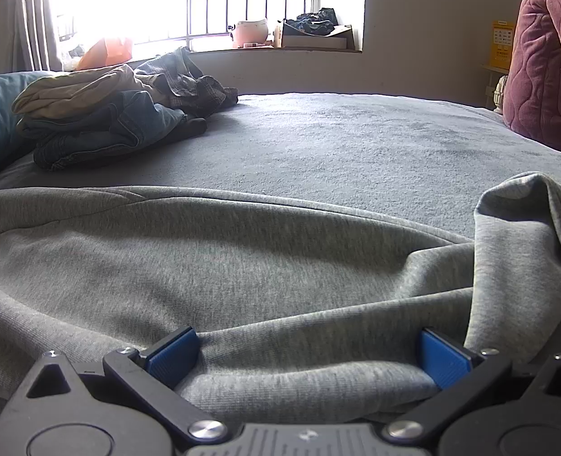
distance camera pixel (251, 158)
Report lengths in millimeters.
~361 mm.
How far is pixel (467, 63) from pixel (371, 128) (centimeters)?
~143.3 cm.
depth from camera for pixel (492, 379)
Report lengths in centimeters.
~6.8 cm.
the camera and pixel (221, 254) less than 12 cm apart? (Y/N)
N.
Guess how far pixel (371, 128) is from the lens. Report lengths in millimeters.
~489 mm.
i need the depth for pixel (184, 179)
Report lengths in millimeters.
~316 mm.
